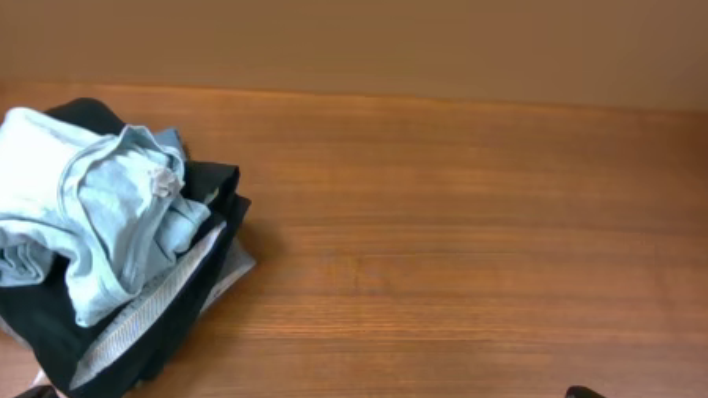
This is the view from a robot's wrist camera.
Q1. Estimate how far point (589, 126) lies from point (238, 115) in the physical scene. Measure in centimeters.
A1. Straight line: 51.6 cm.

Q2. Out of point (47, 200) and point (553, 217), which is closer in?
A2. Point (47, 200) is closer to the camera.

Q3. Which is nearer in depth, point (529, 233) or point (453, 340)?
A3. Should be point (453, 340).

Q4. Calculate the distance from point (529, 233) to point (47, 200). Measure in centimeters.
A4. I'd say 53.7 cm.

